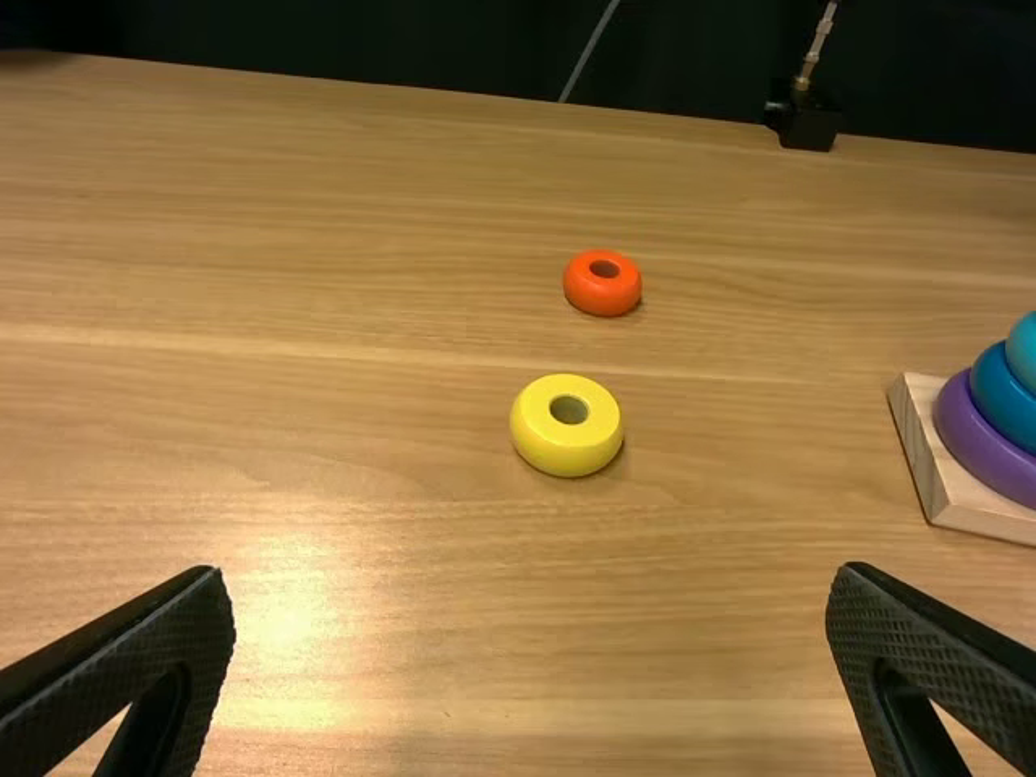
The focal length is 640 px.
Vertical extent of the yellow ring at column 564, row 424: 0.020 m.
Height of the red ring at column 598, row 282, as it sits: 0.020 m.
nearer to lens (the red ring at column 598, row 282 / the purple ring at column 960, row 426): The purple ring.
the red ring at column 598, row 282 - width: 0.041 m.
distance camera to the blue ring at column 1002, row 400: 0.250 m.
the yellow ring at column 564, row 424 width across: 0.045 m.
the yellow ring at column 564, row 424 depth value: 0.258 m.
